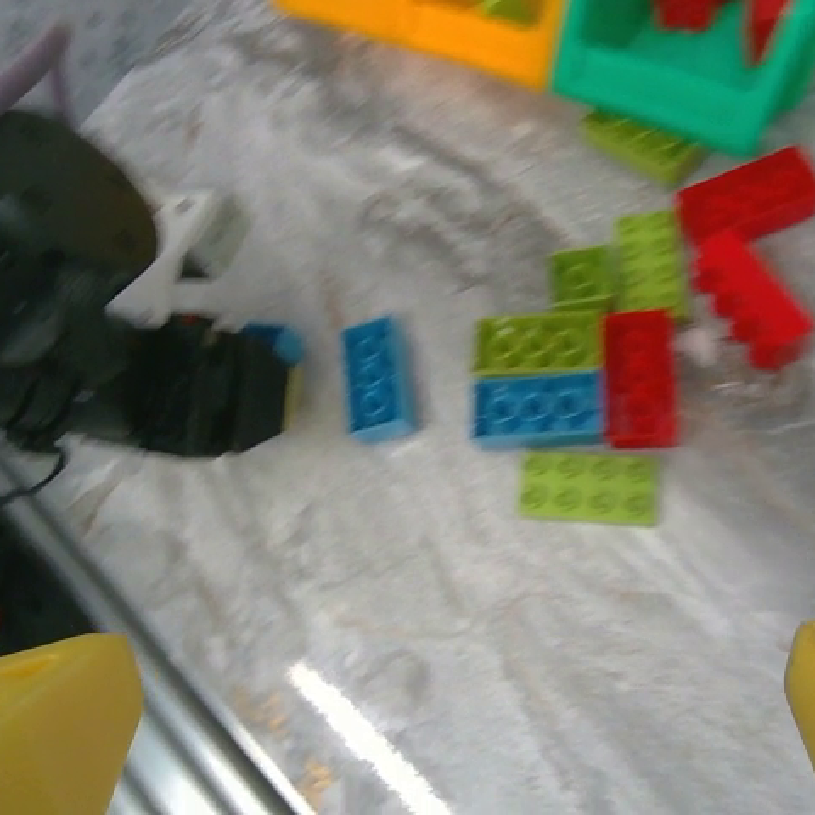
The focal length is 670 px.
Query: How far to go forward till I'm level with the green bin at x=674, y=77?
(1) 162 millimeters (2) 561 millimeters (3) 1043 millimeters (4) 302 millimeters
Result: 4
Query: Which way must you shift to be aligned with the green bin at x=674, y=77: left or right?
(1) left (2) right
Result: 2
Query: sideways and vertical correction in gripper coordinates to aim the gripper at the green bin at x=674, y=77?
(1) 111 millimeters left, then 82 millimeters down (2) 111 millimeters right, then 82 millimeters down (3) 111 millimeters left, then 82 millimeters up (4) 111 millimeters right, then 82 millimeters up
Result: 4
